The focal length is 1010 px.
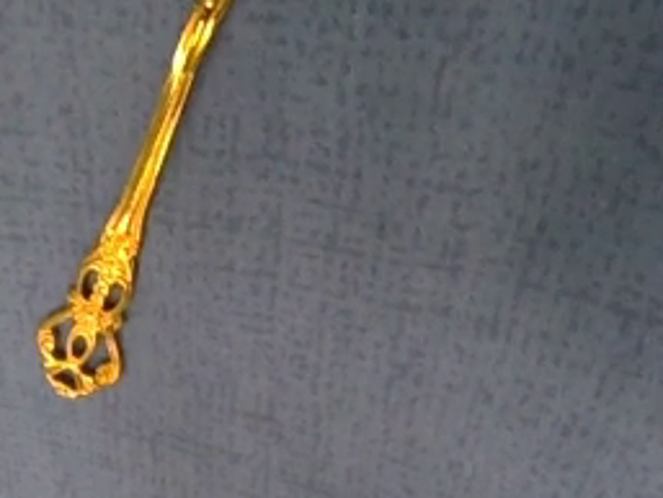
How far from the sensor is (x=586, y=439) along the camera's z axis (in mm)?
190

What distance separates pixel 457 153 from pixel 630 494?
75mm

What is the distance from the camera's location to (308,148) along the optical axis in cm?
17.5

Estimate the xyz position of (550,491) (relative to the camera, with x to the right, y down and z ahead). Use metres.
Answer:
(0.042, 0.047, 0.200)

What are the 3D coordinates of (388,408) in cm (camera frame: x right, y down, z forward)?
(1.1, 3.1, 20.1)

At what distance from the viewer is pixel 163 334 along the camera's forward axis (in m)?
0.207

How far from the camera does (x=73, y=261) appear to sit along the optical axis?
8.05 inches

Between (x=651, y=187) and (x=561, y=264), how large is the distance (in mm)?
19

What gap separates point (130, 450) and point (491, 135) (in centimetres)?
11.5

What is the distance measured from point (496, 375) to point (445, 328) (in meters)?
0.013

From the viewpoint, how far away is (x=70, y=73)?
179 millimetres

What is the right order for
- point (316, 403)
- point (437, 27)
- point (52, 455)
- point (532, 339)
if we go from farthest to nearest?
point (52, 455)
point (316, 403)
point (532, 339)
point (437, 27)

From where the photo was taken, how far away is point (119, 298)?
20.5cm

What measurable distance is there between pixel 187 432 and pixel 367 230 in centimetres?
7.1

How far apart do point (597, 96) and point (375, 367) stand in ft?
0.214

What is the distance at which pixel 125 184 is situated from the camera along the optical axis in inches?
7.41

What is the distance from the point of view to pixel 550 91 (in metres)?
0.159

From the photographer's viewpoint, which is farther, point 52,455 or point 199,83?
point 52,455

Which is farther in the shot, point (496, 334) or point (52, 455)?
point (52, 455)

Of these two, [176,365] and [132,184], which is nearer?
[132,184]

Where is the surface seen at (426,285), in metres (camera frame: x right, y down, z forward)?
(0.016, 0.007, 0.183)

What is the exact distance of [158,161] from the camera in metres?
0.183

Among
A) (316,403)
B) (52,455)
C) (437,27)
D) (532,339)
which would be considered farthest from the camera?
(52,455)
